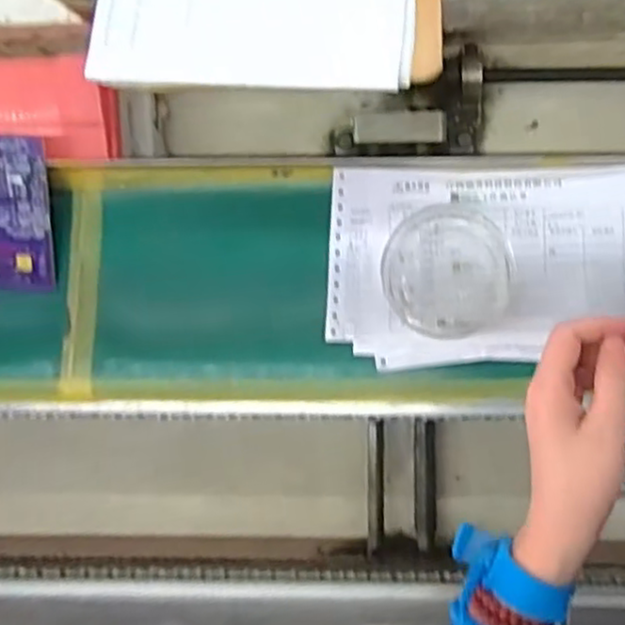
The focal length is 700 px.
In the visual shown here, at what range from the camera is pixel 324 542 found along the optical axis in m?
0.689

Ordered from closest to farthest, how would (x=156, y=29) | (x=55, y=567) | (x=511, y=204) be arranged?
(x=156, y=29) < (x=511, y=204) < (x=55, y=567)

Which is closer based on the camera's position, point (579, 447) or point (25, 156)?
point (579, 447)

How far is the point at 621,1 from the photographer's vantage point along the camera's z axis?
1.682 ft

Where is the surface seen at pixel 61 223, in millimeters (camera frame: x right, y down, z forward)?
(-199, -76, 609)

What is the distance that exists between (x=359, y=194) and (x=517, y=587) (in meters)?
0.304

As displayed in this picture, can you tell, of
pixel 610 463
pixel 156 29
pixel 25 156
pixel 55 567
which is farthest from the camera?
pixel 55 567

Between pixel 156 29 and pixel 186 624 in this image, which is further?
pixel 186 624

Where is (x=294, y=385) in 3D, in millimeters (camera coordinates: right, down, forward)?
(-11, 56, 577)

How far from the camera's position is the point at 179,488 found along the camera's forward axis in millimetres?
721

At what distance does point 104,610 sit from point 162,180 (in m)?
0.338

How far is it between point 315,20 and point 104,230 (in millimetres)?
256

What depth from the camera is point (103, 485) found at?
756mm

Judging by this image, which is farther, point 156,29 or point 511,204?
point 511,204

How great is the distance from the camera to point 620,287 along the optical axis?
0.511 meters

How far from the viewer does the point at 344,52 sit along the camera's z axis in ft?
1.471

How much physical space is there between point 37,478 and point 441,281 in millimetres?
493

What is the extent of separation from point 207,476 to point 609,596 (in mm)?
380

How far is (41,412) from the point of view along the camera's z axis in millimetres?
638

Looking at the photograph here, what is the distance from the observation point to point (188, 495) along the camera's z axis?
71.8cm

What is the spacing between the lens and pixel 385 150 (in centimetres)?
64.2

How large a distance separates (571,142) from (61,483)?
2.026 feet

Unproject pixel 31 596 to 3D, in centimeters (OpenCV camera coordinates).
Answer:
(-21.0, 21.6, 61.7)
